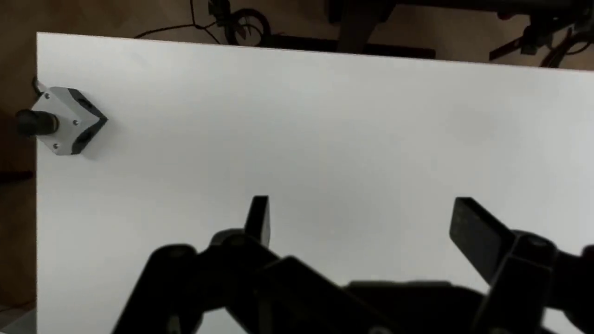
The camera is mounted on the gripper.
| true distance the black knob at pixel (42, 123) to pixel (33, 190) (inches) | 50.6 |
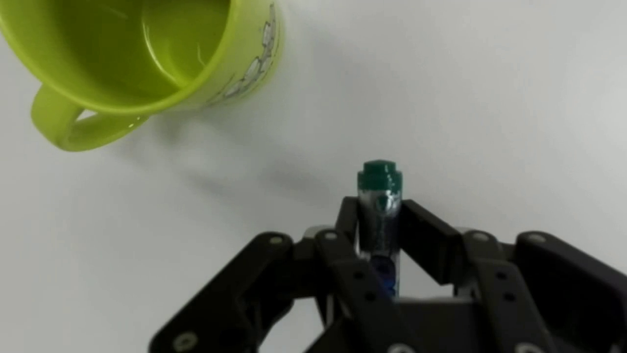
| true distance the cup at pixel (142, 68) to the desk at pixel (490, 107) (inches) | 7.8 |
